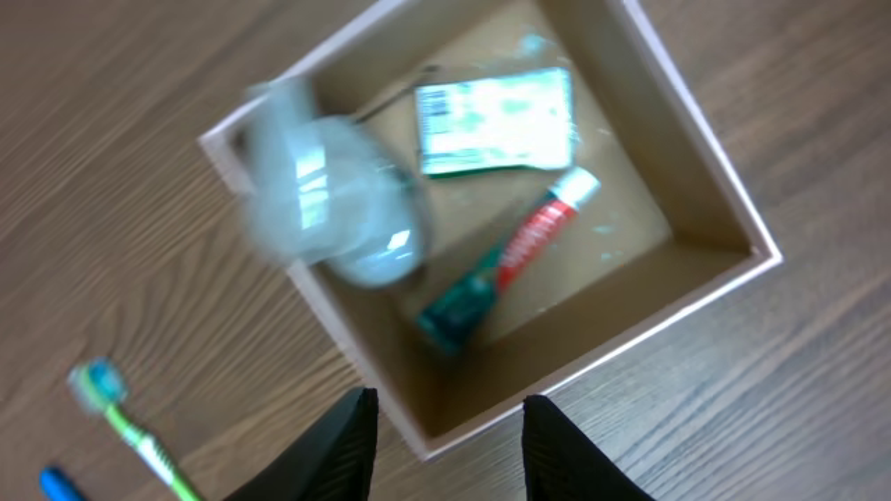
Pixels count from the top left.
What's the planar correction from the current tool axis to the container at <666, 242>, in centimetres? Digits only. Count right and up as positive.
(14.2, -5.1)

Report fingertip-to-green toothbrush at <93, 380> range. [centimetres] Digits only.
36.6

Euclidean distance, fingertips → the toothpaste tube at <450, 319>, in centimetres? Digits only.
20.4

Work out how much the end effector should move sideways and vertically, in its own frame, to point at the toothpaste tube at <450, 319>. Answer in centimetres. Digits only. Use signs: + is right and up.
(0.3, -9.9)

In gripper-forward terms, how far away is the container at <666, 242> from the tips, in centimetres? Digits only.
19.4

